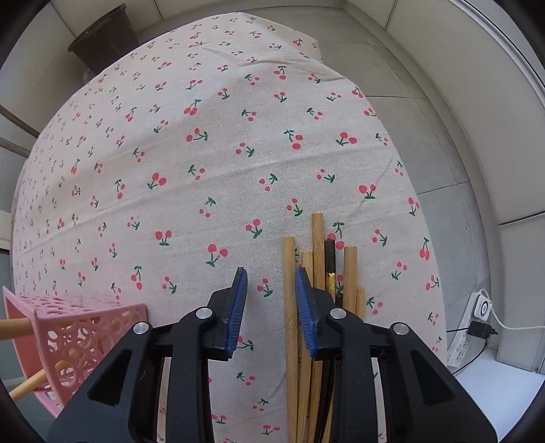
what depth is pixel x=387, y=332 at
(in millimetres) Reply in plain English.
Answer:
Close to 67 mm.
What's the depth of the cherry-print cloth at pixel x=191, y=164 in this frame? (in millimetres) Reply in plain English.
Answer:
142 mm from the camera.
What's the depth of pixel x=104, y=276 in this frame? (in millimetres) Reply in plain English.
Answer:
I'd estimate 133 mm.
